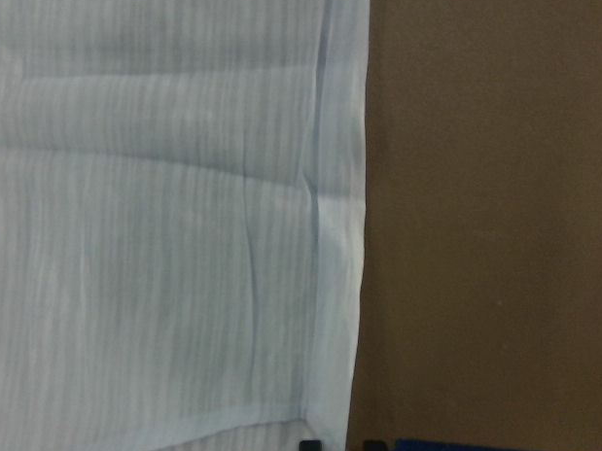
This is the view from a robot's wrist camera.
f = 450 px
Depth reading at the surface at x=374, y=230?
~15.8 cm

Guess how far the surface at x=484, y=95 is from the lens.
~15.8 cm

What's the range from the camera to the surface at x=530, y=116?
~15.7 cm

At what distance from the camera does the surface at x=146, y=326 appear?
~16.1 cm

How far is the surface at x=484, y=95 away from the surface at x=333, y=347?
~10.3 cm

